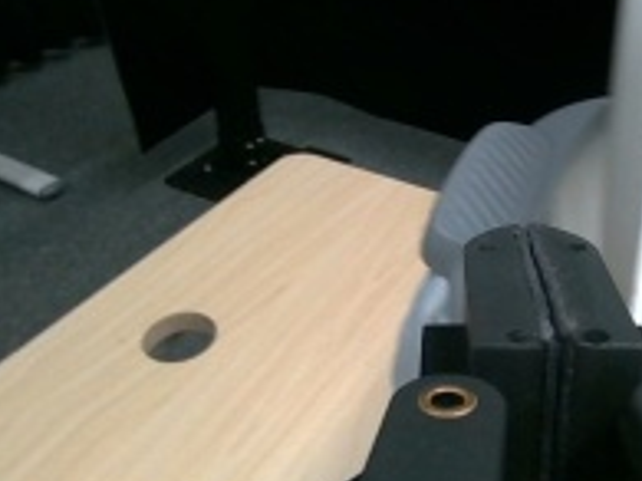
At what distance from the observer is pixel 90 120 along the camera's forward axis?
7.414ft

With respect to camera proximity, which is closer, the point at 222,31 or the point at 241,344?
the point at 241,344

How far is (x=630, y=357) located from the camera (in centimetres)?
7.4

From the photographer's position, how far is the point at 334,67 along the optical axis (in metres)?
1.808

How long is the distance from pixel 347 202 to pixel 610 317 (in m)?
0.566

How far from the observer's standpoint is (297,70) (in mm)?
1902

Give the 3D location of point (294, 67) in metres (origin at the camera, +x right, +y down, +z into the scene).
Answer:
(-0.061, -0.448, 1.898)

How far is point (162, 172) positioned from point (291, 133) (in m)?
0.350

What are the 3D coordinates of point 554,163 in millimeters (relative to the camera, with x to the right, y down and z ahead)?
(70, -23, 207)

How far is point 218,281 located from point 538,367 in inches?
19.88

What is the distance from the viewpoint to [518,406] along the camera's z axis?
79 mm

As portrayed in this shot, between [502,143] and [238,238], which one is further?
[238,238]

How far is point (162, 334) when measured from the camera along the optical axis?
535mm

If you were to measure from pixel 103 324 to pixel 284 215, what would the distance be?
170 millimetres

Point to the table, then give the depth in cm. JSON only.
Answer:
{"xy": [93, 400], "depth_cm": 48.8}

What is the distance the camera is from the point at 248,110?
1.833 metres

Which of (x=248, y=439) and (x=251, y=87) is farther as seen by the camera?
(x=251, y=87)

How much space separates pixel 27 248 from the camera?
1.761 m
